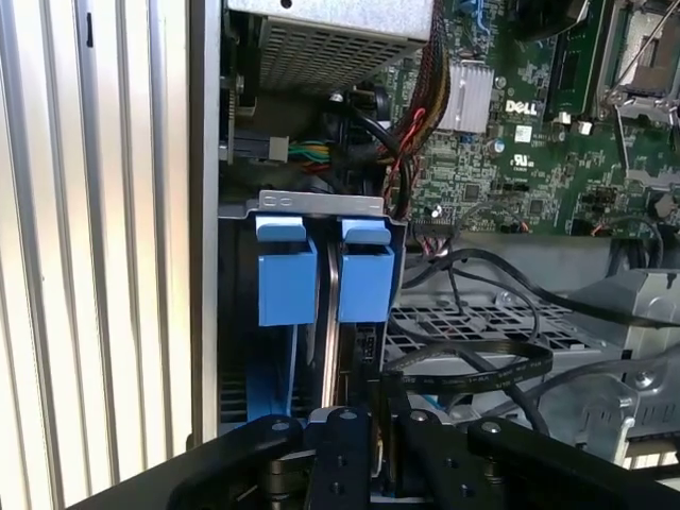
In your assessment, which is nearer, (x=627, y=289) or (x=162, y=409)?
(x=627, y=289)

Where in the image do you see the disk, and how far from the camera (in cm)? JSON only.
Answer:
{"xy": [364, 287], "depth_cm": 15.6}

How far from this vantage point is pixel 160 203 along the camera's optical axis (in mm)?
279

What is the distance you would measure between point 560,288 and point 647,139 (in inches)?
5.48

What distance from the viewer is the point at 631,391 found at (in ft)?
0.675

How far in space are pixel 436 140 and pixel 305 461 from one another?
248 millimetres

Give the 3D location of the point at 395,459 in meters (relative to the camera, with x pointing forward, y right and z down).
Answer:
(0.102, 0.014, 0.049)

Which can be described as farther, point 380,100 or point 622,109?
point 622,109

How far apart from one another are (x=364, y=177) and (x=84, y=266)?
0.624ft

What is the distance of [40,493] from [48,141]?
0.242 meters

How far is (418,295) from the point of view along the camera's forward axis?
0.332 m

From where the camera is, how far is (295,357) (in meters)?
0.203

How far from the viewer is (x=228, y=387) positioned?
0.764ft

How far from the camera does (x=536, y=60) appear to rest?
29.9 cm

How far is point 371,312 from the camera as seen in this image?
0.523 ft

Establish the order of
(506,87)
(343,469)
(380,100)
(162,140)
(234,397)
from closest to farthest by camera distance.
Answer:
(343,469) < (234,397) < (380,100) < (162,140) < (506,87)

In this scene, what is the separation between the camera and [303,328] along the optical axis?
196mm

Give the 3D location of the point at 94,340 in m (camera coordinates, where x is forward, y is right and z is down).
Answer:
(0.283, -0.166, 0.054)

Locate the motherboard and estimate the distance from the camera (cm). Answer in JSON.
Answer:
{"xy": [530, 118], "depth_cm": 30.9}
